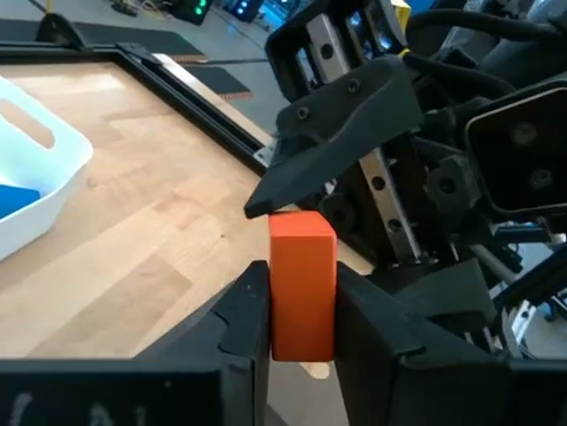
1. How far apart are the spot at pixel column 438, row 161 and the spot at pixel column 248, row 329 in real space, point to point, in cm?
13 cm
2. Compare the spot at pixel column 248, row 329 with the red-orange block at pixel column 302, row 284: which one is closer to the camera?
The spot at pixel column 248, row 329
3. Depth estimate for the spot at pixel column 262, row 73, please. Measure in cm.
404 cm
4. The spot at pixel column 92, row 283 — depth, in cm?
29 cm
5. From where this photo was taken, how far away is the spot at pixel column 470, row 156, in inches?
7 in
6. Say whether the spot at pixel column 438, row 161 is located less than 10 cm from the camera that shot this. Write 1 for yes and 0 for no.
0
